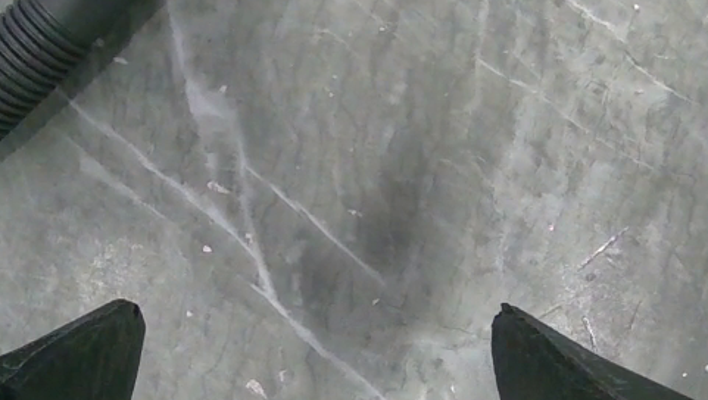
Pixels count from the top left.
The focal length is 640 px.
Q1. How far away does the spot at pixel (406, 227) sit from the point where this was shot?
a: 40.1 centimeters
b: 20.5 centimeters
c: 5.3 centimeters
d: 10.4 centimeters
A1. b

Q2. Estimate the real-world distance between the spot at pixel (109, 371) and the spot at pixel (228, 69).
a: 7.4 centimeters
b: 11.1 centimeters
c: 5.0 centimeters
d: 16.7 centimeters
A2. b

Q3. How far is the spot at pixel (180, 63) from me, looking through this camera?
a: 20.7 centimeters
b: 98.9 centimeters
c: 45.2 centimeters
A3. a

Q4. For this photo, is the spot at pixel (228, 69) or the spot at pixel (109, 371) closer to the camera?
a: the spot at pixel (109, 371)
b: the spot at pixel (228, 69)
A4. a

